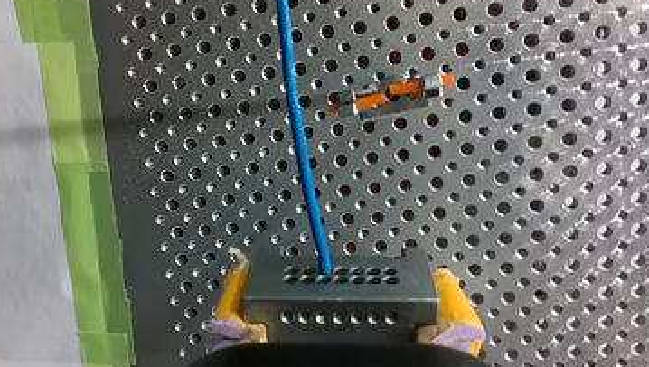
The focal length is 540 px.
Could you check if the small orange clip at (393, 96) is closer to the camera than 43 centimetres?

Yes.

What's the 3D distance the surface at (599, 125) to the small orange clip at (393, 96) in cm?

Around 20 centimetres, point to point.

In three-dimensional space, how far apart are the surface at (107, 234) and the surface at (626, 288) in cm?

It comes to 35 centimetres.

Given the surface at (107, 234) and the surface at (599, 125), return the one closer to the camera.

The surface at (599, 125), by the look of it.

